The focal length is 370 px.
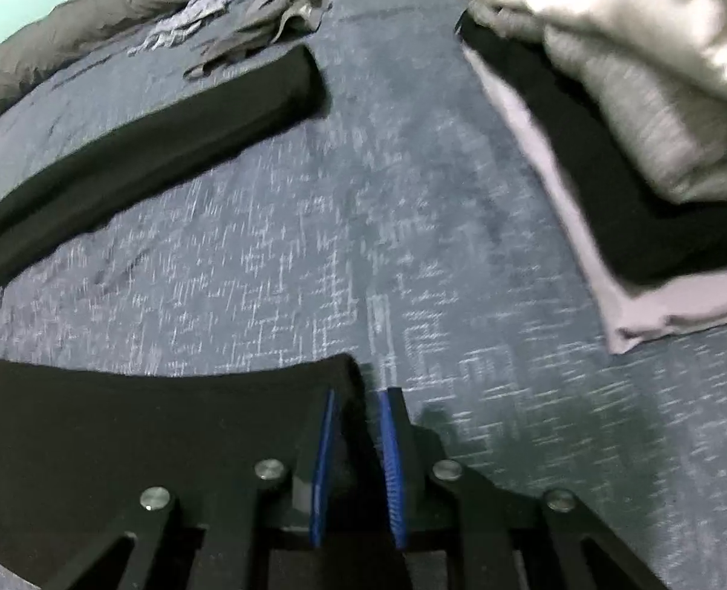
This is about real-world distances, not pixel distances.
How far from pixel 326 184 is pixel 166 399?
16.5 cm

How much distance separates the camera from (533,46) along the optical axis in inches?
7.29

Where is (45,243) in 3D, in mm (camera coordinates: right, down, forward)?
(-316, -54, 268)

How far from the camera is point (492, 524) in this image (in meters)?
0.06

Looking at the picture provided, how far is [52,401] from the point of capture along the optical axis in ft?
0.58

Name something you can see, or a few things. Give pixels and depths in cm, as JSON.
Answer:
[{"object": "long black sleeve", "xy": [128, 156], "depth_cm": 28.3}]

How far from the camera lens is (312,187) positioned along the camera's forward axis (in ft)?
0.79

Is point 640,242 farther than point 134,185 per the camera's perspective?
No

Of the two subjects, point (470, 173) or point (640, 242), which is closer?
point (640, 242)

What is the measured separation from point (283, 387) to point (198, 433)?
0.05 meters

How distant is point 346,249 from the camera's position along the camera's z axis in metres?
0.21

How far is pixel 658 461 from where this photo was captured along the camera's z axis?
0.375ft

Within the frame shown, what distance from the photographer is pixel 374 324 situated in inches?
7.13

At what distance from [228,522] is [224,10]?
782 mm

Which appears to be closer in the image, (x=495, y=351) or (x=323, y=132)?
(x=495, y=351)

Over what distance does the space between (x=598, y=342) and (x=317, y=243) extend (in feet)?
0.53

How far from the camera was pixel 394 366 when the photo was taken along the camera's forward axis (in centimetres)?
16.8

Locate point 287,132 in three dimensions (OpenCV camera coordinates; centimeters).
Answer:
(-6.1, -13.3, 28.0)
